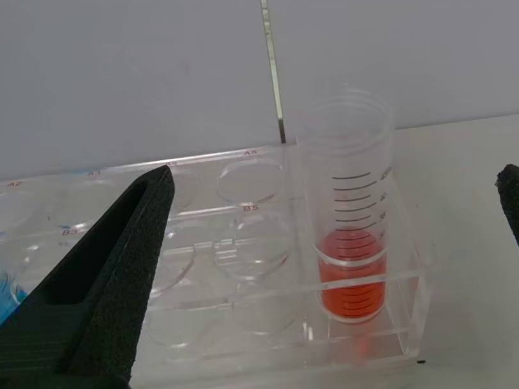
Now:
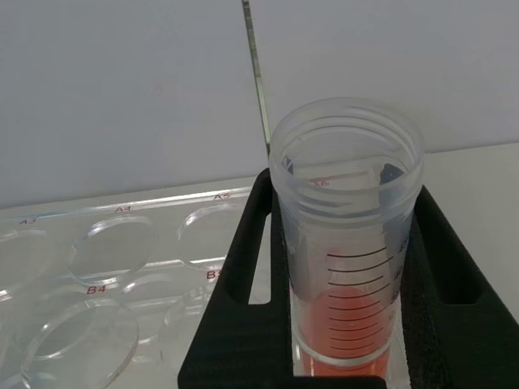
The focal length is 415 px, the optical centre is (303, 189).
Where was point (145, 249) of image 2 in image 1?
[192, 193]
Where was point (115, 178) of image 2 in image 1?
[163, 138]
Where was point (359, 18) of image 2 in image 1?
[366, 3]
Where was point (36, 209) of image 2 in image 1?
[98, 164]
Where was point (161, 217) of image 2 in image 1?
[202, 169]
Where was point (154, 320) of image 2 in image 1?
[205, 242]
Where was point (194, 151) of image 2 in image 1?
[228, 116]
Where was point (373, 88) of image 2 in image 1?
[377, 62]
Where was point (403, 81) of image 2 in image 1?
[403, 56]
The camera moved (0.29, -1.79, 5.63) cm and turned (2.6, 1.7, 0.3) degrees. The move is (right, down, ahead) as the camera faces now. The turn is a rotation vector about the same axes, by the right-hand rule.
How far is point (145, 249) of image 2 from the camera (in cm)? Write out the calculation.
In image 1: (192, 193)
Lens distortion: small
With the camera's turn undone = (192, 193) rotated by (-2.6, -1.7, -0.3) degrees = (179, 213)
Shift in y = 213 - 249 = -36 px
Pixels from centre = 213 - 189 = 24 px
Depth = (focal length * move down - pixels from centre * move ahead) / shift = (415 * (-1.79) - 24 * 5.63) / (-36) = (-742.85 - 135.12) / (-36) = -877.97 / (-36) = 24.4 cm
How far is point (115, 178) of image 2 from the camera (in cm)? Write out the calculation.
In image 1: (163, 138)
Lens distortion: small
With the camera's turn undone = (163, 138) rotated by (-2.6, -1.7, -0.3) degrees = (150, 157)
Shift in x = 150 - 115 = 35 px
Pixels from centre = 150 - 303 = -153 px
Depth = (focal length * move right - pixels from centre * move ahead) / shift = (415 * 0.29 - (-153) * 5.63) / 35 = (120.35 - (-861.39)) / 35 = 981.74 / 35 = 28.0 cm
